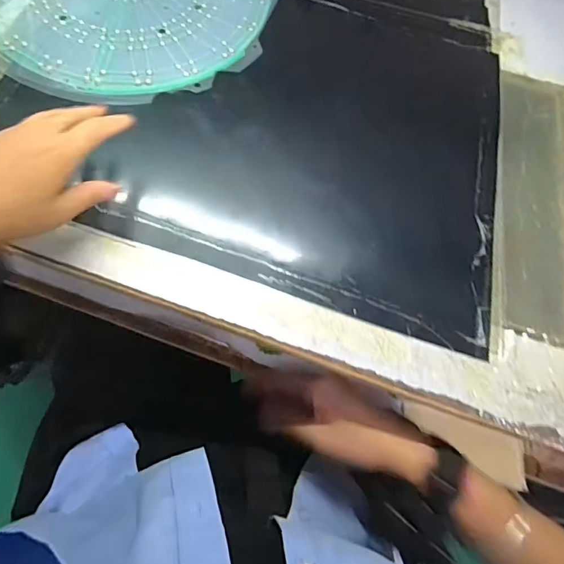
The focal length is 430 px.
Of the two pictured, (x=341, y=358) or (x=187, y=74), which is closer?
(x=341, y=358)

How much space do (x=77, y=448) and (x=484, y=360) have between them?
413 millimetres

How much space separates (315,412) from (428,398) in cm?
9.7

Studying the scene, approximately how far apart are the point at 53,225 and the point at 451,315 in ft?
1.051

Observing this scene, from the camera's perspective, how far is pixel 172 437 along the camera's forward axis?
587mm

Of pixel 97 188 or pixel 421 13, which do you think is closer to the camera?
pixel 97 188

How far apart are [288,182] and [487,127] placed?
0.733ft

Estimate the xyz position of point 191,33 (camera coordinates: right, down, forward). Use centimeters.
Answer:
(-10.0, -27.7, 43.2)

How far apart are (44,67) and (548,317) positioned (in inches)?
20.37

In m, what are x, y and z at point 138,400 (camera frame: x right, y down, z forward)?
(-0.198, 0.155, 0.592)

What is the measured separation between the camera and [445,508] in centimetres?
39.2

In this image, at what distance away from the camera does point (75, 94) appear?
1.235ft

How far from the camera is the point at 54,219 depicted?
0.862 feet

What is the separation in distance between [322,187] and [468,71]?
247 millimetres

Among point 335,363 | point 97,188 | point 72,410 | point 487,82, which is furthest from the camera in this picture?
point 72,410

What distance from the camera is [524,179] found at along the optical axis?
1.484ft

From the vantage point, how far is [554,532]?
386 millimetres

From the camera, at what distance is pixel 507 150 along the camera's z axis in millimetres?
461

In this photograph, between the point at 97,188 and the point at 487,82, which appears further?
the point at 487,82

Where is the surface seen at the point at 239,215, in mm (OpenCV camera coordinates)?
(-41, -63, 390)

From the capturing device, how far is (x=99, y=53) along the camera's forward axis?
39.7 cm

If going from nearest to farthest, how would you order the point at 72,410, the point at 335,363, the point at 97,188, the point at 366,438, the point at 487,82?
the point at 97,188 < the point at 335,363 < the point at 366,438 < the point at 487,82 < the point at 72,410

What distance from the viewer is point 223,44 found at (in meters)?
0.435
